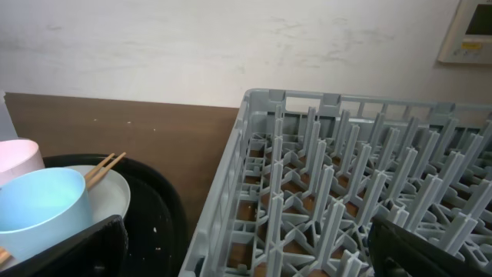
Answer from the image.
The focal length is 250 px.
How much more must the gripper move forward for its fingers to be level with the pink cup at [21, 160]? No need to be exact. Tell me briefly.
160 mm ahead.
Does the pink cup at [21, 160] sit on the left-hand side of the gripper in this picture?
Yes
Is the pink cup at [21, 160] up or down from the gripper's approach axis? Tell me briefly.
Go down.
